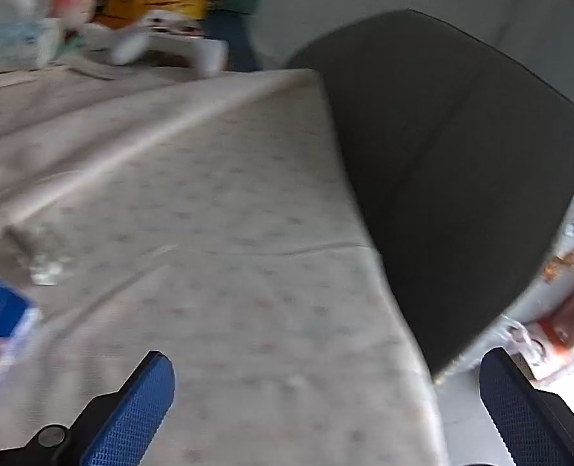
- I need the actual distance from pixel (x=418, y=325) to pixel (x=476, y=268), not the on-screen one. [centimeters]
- About 10.3 centimeters.
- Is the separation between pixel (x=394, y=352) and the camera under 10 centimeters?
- no
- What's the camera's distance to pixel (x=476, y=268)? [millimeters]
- Looks like 394 millimeters.
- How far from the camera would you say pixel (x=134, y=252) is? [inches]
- About 10.0 inches.
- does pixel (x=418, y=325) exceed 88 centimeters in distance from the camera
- no
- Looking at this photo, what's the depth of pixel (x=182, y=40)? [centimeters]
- Somewhere near 44.7 centimeters.
